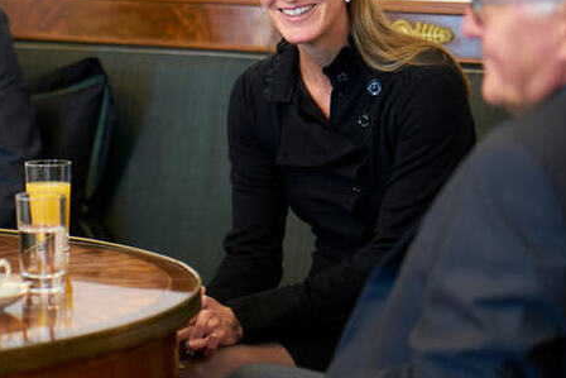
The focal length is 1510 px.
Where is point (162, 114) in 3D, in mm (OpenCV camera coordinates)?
(-330, -204, 4106)

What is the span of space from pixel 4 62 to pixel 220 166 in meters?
0.64

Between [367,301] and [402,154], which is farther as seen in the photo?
[402,154]

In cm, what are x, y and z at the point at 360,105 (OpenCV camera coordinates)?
(16, -18, 317)

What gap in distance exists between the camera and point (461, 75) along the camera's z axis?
3.21 metres

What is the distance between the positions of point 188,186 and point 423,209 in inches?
43.8

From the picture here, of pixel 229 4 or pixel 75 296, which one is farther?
pixel 229 4

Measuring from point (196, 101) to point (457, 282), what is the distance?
2.38 metres

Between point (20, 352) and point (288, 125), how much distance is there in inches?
46.7

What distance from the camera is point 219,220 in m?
4.04

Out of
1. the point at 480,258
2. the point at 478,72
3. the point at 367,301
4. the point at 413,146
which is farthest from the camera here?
the point at 478,72

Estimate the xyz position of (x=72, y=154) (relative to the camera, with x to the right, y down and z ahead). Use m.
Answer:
(-0.56, -0.09, 4.00)

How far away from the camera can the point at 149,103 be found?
162 inches

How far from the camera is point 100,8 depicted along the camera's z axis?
14.0 feet

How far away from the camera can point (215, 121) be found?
13.3 feet

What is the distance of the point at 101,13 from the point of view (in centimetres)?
426

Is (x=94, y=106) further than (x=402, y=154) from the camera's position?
Yes

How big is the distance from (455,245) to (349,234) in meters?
1.43

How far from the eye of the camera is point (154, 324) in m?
2.40

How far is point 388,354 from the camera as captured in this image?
1.93 metres

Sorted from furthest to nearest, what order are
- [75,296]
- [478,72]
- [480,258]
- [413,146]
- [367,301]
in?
[478,72] → [413,146] → [75,296] → [367,301] → [480,258]

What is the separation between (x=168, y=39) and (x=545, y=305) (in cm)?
258

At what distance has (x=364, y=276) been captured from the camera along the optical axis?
312cm
